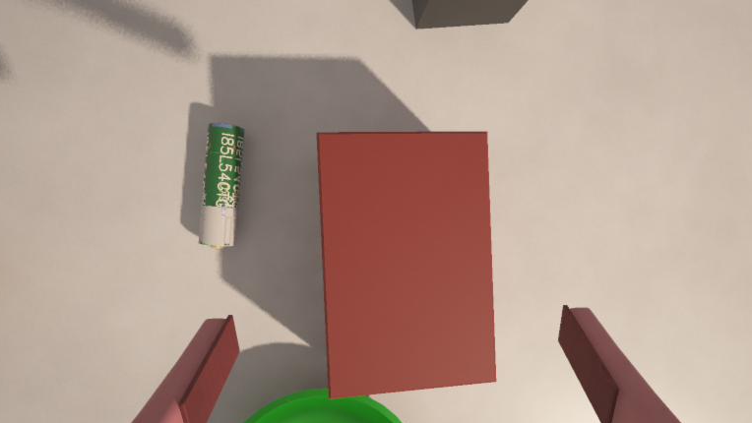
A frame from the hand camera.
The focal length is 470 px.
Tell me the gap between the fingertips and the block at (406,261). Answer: about 2.6 inches
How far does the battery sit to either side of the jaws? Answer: 2.8 inches to the left
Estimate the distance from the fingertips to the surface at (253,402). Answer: about 5.3 inches
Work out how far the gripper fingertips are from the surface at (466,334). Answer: about 2.9 inches
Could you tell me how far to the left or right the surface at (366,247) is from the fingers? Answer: 0.4 inches to the left
